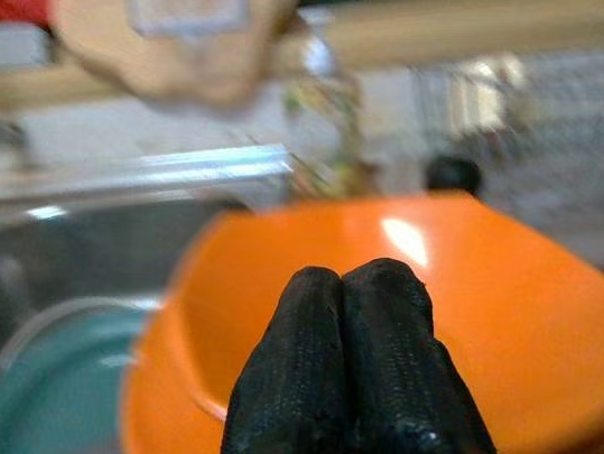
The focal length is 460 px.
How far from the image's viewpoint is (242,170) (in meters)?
0.574

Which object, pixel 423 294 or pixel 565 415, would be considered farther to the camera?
pixel 565 415

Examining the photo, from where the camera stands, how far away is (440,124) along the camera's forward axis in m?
0.554

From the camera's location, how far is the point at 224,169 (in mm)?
579

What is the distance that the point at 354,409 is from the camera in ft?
0.209

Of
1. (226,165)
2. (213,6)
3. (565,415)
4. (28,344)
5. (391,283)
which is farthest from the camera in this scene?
(226,165)

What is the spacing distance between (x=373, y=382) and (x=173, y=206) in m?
0.506

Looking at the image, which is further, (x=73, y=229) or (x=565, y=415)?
(x=73, y=229)

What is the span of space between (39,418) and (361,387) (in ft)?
1.392

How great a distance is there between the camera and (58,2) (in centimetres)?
55.2

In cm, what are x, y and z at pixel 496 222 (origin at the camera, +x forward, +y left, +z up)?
(25.3, -10.9, 0.2)

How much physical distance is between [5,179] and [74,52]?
203 millimetres

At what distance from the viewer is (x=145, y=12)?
1.655 ft

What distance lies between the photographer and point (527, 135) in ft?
1.498

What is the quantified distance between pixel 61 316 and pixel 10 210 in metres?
0.204

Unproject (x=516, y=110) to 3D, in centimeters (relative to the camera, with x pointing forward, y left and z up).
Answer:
(44.6, -21.0, 11.4)

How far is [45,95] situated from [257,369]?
661 mm

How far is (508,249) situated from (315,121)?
0.880 feet

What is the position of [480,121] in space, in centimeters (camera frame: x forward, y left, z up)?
(45.3, -17.8, 10.5)

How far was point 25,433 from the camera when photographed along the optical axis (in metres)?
0.374

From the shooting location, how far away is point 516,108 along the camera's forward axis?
1.458ft

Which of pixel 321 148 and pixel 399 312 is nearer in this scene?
pixel 399 312

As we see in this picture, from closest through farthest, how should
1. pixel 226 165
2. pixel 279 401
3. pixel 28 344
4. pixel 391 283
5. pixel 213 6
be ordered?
1. pixel 279 401
2. pixel 391 283
3. pixel 28 344
4. pixel 213 6
5. pixel 226 165
